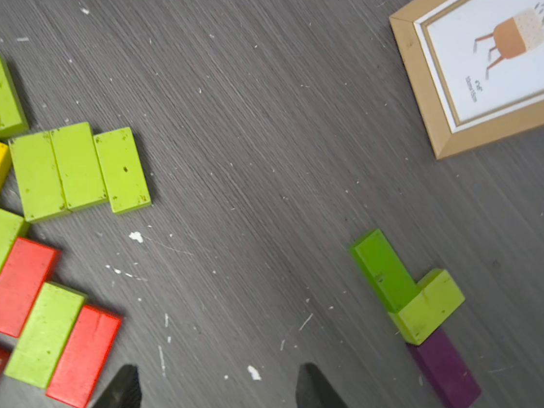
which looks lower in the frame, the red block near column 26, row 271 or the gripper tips The gripper tips.
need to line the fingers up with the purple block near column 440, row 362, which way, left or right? Right.
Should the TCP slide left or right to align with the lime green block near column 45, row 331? Left.
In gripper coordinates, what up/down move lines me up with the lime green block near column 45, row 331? 9.0 centimeters down.
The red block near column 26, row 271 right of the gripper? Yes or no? No.
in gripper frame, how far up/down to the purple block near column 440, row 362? 13.7 centimeters down.
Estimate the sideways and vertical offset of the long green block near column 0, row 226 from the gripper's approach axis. 16.2 centimeters to the left, 3.5 centimeters down.
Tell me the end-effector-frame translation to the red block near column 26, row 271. 14.2 centimeters to the left, 5.9 centimeters down, 11.8 centimeters forward.
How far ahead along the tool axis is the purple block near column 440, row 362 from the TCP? 11.3 centimeters.
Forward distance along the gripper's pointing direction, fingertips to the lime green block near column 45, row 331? 9.6 centimeters.
